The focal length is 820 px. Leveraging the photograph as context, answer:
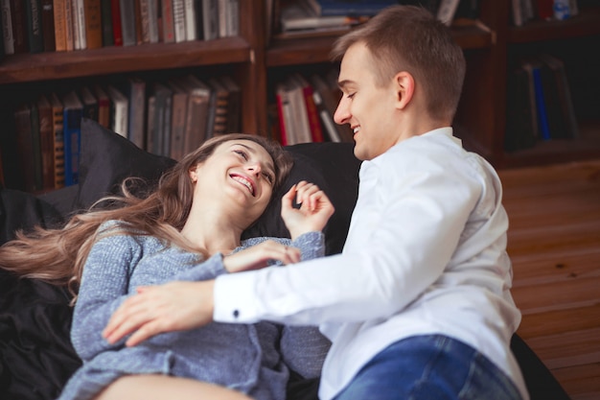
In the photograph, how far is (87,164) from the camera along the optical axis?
6.74 feet

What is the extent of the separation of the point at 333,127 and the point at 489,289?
172 cm

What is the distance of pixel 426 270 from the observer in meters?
1.27

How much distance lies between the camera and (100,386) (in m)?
1.39

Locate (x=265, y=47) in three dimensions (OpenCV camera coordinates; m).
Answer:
(-0.12, -0.53, 2.84)

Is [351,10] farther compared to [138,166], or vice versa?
[351,10]

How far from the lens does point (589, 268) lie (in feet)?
8.31

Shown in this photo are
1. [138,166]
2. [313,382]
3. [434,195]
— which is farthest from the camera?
[138,166]

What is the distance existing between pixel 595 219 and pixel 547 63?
71 centimetres

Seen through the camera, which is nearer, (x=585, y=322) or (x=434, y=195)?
(x=434, y=195)

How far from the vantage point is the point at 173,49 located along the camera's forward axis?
2.79m

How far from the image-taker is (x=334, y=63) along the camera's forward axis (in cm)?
316

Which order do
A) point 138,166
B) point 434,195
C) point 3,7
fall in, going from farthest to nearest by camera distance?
point 3,7, point 138,166, point 434,195

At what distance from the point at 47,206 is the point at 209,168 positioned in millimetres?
509

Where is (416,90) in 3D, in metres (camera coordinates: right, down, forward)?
(0.22, -0.21, 1.55)

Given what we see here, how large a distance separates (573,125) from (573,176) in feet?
0.82

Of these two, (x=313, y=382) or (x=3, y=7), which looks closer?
(x=313, y=382)

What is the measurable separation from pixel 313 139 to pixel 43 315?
1.54 meters

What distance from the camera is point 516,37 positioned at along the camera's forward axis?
9.87ft

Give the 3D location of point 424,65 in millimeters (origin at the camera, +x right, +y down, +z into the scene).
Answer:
(238, -257, 1567)

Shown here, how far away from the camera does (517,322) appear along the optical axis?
146cm

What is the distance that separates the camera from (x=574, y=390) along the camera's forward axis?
195 centimetres

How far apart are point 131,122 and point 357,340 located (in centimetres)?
175
